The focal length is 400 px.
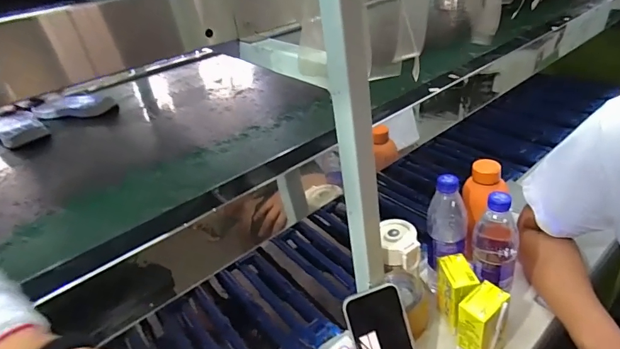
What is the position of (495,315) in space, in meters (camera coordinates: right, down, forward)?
(0.249, 0.188, 0.532)

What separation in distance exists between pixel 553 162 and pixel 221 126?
550mm

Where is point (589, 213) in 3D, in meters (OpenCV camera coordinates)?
(0.427, 0.059, 0.587)

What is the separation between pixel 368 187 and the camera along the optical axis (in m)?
0.477

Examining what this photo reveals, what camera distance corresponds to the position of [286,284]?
2.873ft

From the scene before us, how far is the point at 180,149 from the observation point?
0.641 meters

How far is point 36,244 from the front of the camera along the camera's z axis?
1.706 ft

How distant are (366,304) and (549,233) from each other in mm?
340

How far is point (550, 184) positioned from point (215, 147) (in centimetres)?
53.9

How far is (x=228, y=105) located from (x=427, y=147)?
665mm

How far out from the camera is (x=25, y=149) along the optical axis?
2.476ft

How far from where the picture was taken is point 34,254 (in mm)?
520

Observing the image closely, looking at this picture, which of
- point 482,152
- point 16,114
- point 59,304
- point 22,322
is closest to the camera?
point 22,322

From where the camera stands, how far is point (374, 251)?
1.745 ft

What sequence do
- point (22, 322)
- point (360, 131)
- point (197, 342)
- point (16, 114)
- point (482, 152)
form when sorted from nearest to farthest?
point (22, 322), point (360, 131), point (197, 342), point (16, 114), point (482, 152)

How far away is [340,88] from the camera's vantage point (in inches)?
16.15

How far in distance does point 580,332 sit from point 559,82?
1.227m

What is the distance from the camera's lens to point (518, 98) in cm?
130.9

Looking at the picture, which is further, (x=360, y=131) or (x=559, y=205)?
(x=559, y=205)

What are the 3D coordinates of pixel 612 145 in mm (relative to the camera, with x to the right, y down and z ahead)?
(412, -40, 517)

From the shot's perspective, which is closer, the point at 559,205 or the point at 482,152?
the point at 559,205

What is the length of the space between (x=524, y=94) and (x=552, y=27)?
0.469 m

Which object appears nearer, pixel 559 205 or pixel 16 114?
pixel 559 205
